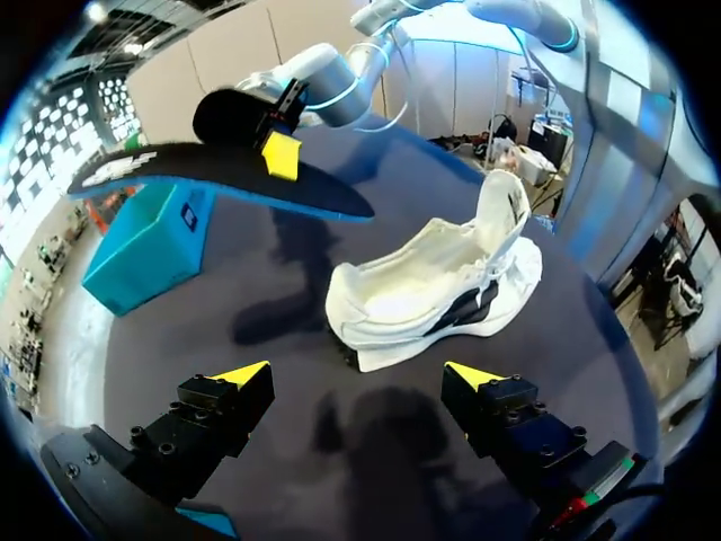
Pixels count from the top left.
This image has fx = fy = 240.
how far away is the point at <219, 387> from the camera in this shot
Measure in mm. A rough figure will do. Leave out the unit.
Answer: 65
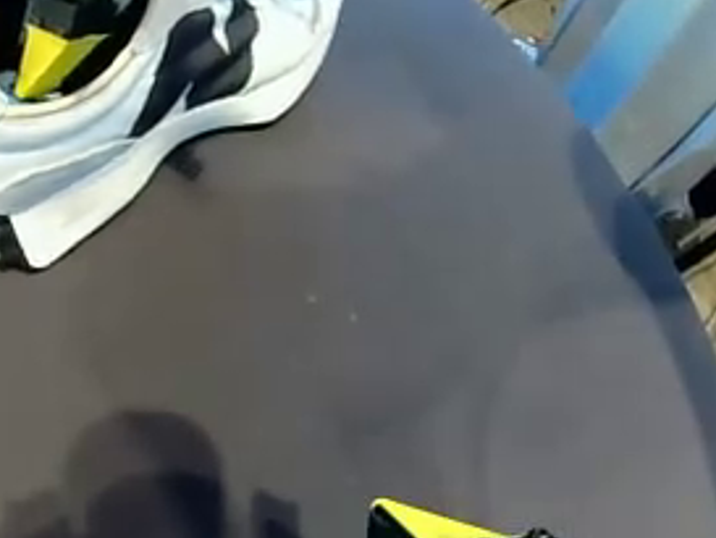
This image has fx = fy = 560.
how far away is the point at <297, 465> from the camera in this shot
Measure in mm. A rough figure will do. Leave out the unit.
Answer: 237
